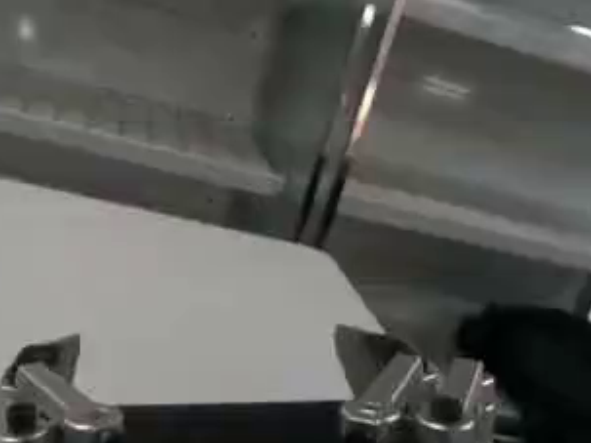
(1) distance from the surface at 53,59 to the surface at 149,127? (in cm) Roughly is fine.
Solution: Roughly 35 centimeters
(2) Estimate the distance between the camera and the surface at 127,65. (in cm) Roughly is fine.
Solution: Roughly 141 centimeters
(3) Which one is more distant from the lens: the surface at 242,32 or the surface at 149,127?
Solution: The surface at 242,32
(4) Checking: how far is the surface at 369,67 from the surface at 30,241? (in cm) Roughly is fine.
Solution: Roughly 71 centimeters
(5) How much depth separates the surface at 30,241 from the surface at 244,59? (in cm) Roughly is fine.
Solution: Roughly 100 centimeters
